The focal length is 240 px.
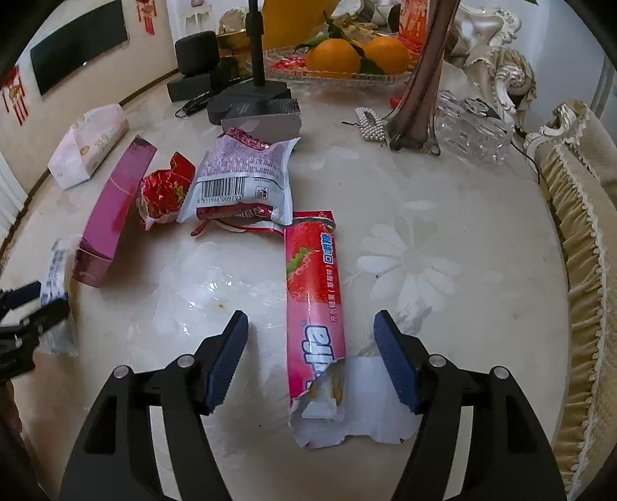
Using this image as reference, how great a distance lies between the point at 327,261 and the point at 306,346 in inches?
1.76

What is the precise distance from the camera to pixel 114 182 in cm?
11.7

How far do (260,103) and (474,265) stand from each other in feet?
0.744

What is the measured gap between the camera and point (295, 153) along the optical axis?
0.204 m

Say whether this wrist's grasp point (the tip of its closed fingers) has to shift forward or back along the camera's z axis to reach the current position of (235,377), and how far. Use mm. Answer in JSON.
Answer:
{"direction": "back", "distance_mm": 21}

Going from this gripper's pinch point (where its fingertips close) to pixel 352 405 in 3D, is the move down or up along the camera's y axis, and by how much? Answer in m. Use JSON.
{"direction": "down", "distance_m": 0.040}

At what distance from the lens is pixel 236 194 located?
134 millimetres

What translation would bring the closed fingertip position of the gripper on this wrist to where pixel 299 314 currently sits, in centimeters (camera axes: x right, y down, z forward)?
(-0.7, -0.9, -2.3)

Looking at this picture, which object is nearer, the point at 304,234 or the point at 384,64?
the point at 304,234

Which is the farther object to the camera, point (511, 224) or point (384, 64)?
point (384, 64)

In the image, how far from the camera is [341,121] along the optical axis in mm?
239

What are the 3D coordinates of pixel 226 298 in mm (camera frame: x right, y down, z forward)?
(-50, 26, 131)

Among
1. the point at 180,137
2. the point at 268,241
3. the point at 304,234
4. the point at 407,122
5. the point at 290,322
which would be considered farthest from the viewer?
the point at 180,137

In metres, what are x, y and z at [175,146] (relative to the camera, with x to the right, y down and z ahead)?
(-0.159, -0.125, 0.221)

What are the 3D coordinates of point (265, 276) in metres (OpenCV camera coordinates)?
(-0.028, 0.013, 0.139)

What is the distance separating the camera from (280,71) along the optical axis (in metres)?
0.251

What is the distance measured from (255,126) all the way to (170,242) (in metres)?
0.118

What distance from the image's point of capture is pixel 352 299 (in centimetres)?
13.2

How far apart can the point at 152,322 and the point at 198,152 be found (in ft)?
0.579

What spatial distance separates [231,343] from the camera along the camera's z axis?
90mm

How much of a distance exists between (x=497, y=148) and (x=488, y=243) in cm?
16.2

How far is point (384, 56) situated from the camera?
229 millimetres

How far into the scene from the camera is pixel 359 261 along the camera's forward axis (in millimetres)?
146

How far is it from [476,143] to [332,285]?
260 mm

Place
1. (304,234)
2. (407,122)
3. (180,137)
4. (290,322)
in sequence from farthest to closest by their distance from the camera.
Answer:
(180,137) > (407,122) > (304,234) > (290,322)

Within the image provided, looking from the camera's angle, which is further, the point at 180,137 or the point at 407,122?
the point at 180,137

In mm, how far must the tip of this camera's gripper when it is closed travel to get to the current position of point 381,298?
41
